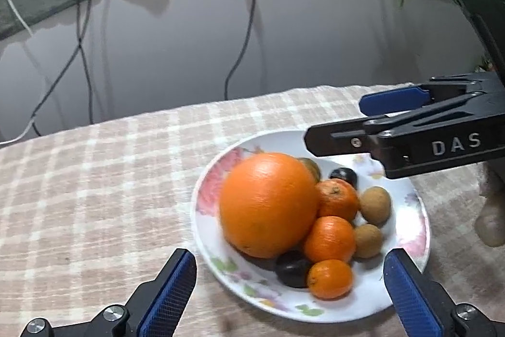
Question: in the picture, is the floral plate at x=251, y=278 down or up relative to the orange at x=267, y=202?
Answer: Down

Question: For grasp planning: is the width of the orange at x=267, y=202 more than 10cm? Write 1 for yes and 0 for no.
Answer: 0

